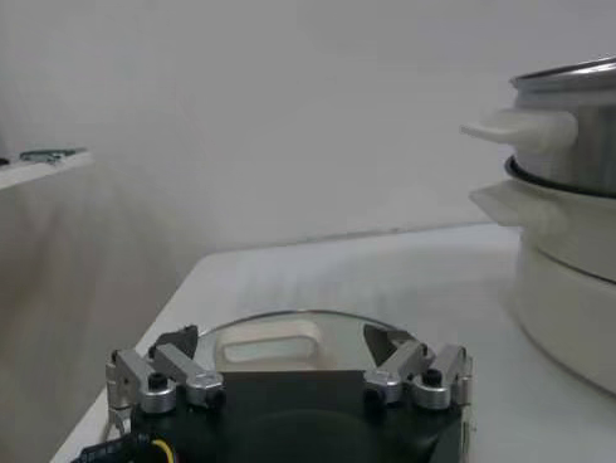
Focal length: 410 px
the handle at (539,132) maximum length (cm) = 8
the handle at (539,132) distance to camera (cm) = 26
